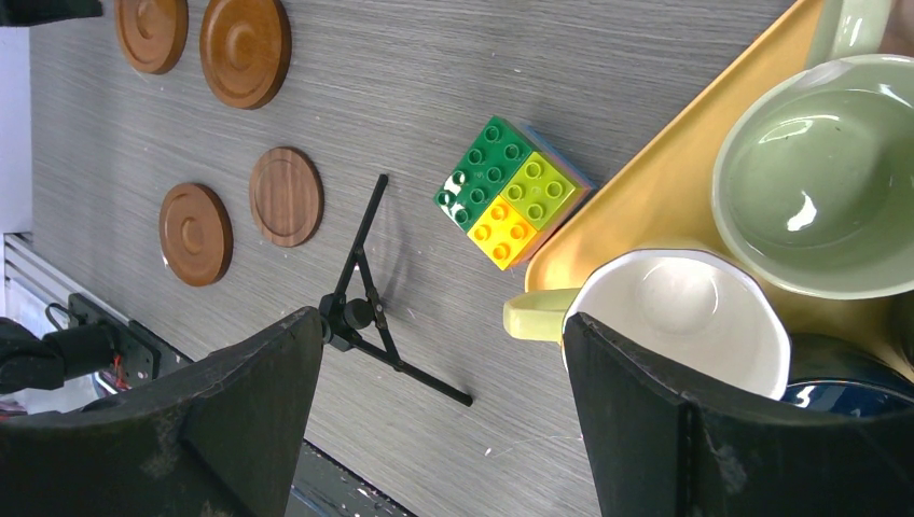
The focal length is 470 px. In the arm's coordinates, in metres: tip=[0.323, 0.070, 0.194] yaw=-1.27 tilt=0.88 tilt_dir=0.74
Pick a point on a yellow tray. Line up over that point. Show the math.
Yellow tray: at (649, 207)
Where the gripper would land: (570, 266)
Error right in the image ≈ 0.048 m
Error up in the image ≈ 0.039 m
Image right, in the arm's axes = (cos(yaw), sin(yaw)) = (cos(-1.27), sin(-1.27)) = (0.296, -0.955)
Image up, in the arm's axes = (-sin(yaw), cos(yaw)) = (0.955, 0.296)
Move = error right · image right + error up · image up = 0.048 · (0.296, -0.955) + 0.039 · (0.955, 0.296) = (0.051, -0.034) m
Target = tip + move = (0.323, 0.070) + (0.051, -0.034) = (0.374, 0.036) m
Distance to move = √(0.051² + (-0.034)²) = 0.061 m
Already lined up (within 0.02 m)? 0.061 ≥ 0.02, so no
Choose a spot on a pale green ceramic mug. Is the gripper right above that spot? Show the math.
Pale green ceramic mug: at (814, 167)
Where the gripper would land: (570, 266)
Error right in the image ≈ 0.126 m
Error up in the image ≈ 0.059 m
Image right, in the arm's axes = (cos(yaw), sin(yaw)) = (cos(-1.27), sin(-1.27)) = (0.296, -0.955)
Image up, in the arm's axes = (-sin(yaw), cos(yaw)) = (0.955, 0.296)
Move = error right · image right + error up · image up = 0.126 · (0.296, -0.955) + 0.059 · (0.955, 0.296) = (0.094, -0.103) m
Target = tip + move = (0.323, 0.070) + (0.094, -0.103) = (0.417, -0.033) m
Distance to move = √(0.094² + (-0.103)²) = 0.139 m
Lined up (within 0.02 m)? 0.139 ≥ 0.02, so no
